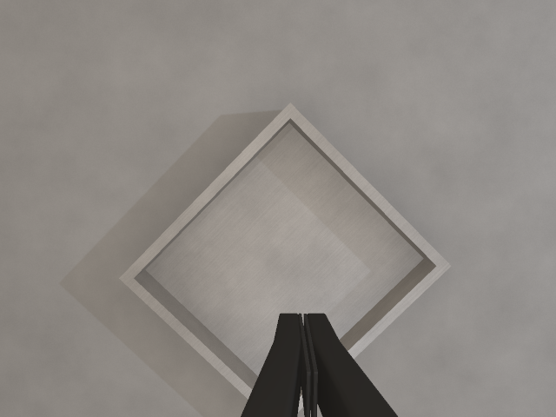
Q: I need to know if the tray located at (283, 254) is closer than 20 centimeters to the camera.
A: no
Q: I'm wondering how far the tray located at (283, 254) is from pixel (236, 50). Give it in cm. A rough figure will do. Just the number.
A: 15
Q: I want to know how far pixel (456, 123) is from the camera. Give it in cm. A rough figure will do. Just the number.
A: 28
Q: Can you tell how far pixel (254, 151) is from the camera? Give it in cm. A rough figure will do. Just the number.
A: 26
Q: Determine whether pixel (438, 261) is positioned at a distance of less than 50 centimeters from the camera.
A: yes
